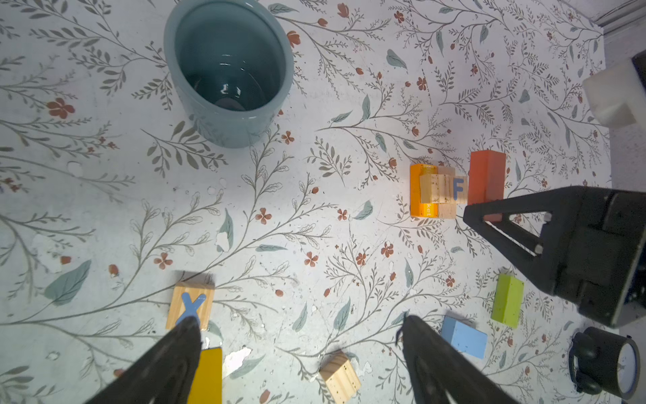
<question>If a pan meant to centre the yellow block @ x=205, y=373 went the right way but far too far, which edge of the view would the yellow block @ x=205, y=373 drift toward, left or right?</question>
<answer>Right</answer>
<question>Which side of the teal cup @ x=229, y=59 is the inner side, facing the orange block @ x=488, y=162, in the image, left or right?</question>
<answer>Right</answer>
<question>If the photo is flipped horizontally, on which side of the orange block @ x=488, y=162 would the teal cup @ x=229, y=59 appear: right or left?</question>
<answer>Right</answer>
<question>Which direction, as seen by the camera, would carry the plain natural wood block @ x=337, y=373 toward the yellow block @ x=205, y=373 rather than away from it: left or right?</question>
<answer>Left</answer>
